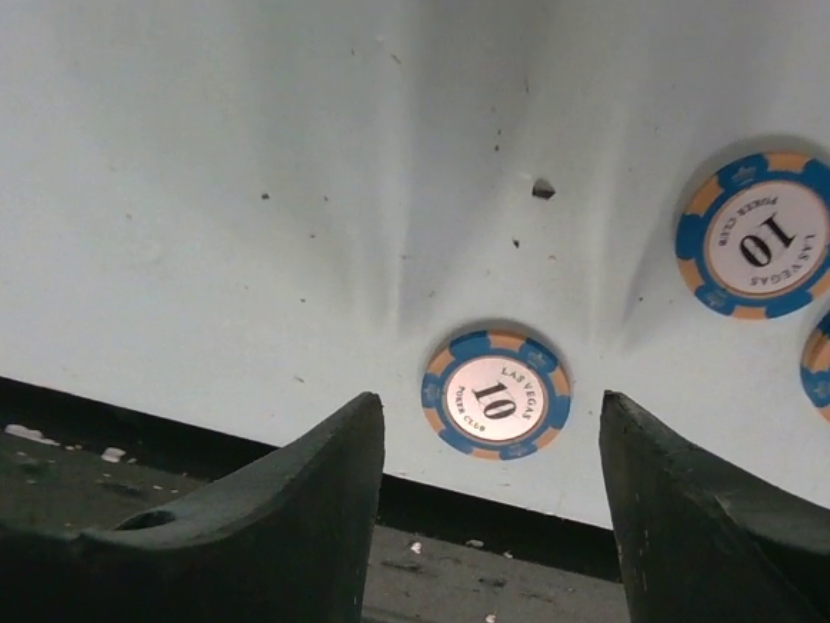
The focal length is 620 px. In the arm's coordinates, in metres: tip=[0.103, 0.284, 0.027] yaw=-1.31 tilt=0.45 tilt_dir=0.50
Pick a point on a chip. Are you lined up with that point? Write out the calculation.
Chip: pixel (763, 243)
Where the gripper would land: (497, 378)
Error right in the image ≈ 0.061 m
Error up in the image ≈ 0.039 m
Image right, in the arm's axes = (cos(yaw), sin(yaw)) = (cos(-1.31), sin(-1.31)) = (0.258, -0.966)
Image up, in the arm's axes = (-sin(yaw), cos(yaw)) = (0.966, 0.258)
Move = error right * image right + error up * image up = 0.061 * (0.258, -0.966) + 0.039 * (0.966, 0.258) = (0.053, -0.049) m
Target = tip + move = (0.103, 0.284) + (0.053, -0.049) = (0.156, 0.235) m
Length of the move = sqrt(0.053^2 + (-0.049)^2) = 0.072 m
Lined up (within 0.02 m)? 0.072 >= 0.02, so no
